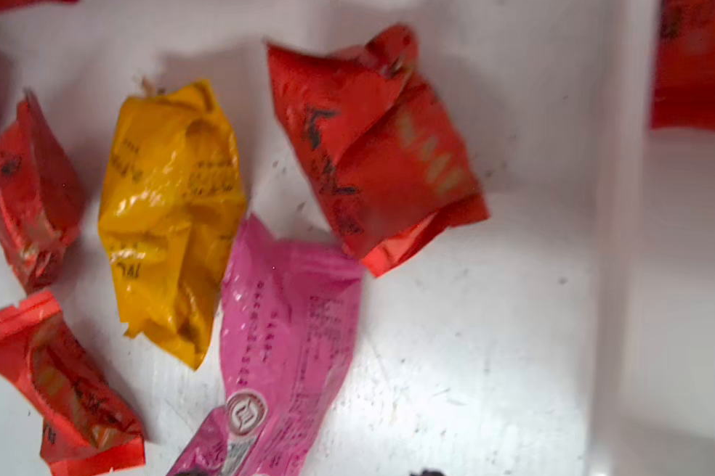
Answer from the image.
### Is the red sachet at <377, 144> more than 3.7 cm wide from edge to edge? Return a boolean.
true

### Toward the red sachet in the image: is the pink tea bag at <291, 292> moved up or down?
up

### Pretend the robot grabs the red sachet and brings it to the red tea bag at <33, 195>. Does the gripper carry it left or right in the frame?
left

